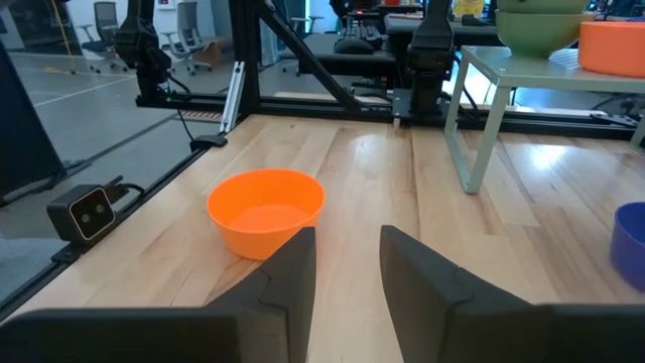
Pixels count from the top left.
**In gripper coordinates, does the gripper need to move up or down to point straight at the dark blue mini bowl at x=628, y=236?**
down

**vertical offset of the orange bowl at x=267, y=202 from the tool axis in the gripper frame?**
10.3 centimetres down

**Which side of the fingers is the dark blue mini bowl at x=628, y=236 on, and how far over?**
25.9 centimetres right

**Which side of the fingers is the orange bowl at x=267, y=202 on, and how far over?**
7.4 centimetres left

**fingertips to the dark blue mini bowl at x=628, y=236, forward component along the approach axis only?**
15.6 centimetres

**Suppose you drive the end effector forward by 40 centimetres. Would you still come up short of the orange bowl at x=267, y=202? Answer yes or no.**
no

